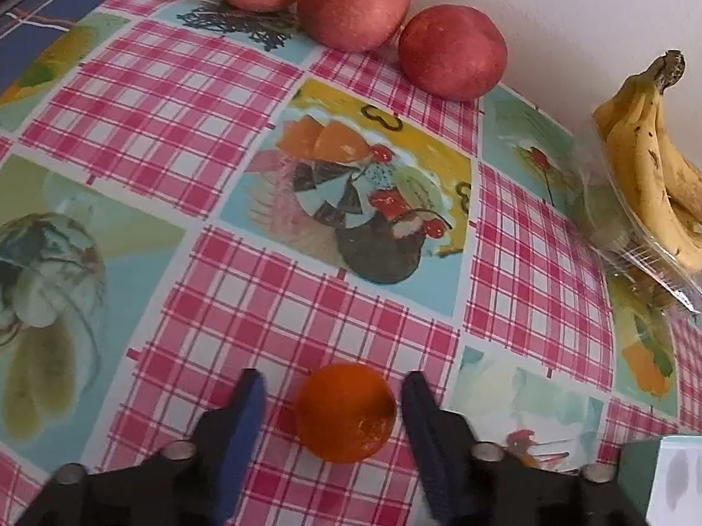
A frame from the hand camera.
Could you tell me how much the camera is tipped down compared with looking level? About 60 deg.
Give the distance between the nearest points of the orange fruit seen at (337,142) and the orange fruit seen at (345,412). About 10.3 centimetres.
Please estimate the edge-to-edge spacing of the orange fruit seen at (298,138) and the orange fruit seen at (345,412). About 10.2 centimetres.
